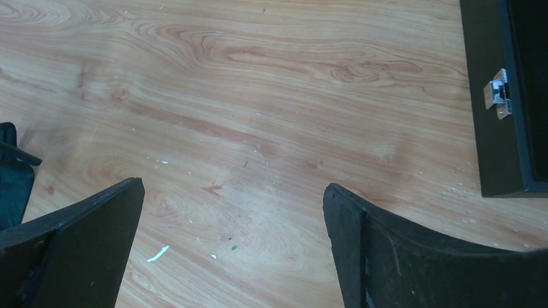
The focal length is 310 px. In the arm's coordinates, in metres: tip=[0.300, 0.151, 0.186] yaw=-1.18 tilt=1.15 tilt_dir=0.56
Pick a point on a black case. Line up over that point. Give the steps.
Black case: pixel (506, 9)
Where the gripper would land: (301, 206)
Gap right in the picture ≈ 0.158 m
Gap up in the picture ≈ 0.121 m
Picture right, in the arm's axes = (cos(yaw), sin(yaw)) = (cos(-1.18), sin(-1.18)) = (0.381, -0.925)
Picture up, in the arm's axes = (-sin(yaw), cos(yaw)) = (0.925, 0.381)
Move = gap right · picture right + gap up · picture up = 0.158 · (0.381, -0.925) + 0.121 · (0.925, 0.381) = (0.172, -0.100) m
Target = tip + move = (0.300, 0.151) + (0.172, -0.100) = (0.472, 0.051) m
Distance to move = √(0.172² + (-0.100)²) = 0.199 m
Lined up before the move (within 0.02 m)? 0.199 ≥ 0.02, so no
